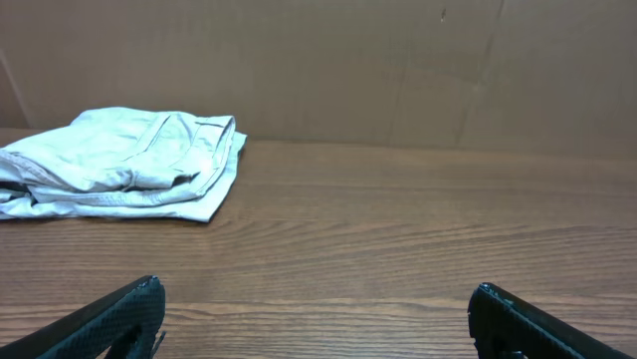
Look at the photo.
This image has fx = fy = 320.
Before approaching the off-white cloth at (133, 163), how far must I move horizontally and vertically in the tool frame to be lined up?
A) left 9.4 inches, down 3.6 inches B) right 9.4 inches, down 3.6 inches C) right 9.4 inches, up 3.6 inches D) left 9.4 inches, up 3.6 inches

A

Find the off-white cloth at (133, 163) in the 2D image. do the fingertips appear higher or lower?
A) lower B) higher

A

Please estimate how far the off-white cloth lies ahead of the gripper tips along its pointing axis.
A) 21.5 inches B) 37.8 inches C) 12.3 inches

C

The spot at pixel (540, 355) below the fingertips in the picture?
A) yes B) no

A

